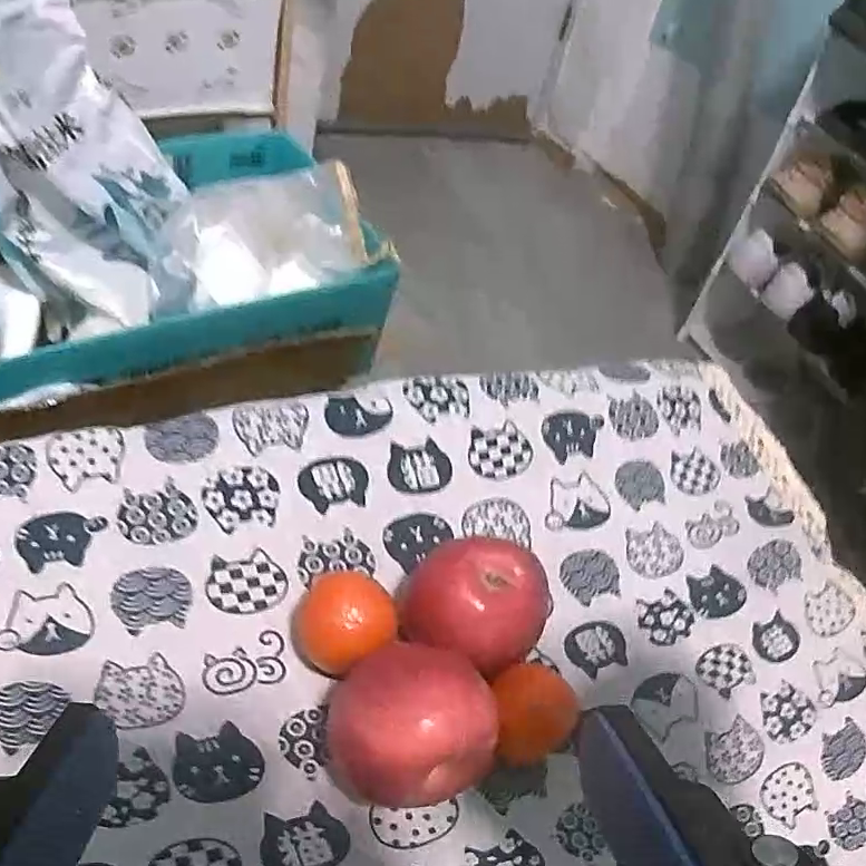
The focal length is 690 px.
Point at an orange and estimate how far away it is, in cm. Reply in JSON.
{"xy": [346, 616], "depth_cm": 30.3}
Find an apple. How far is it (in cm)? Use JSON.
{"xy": [414, 717], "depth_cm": 25.4}
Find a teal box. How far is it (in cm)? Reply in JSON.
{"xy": [351, 304], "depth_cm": 53.7}
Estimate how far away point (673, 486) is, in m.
0.426
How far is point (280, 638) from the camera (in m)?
0.334
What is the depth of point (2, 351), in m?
0.476
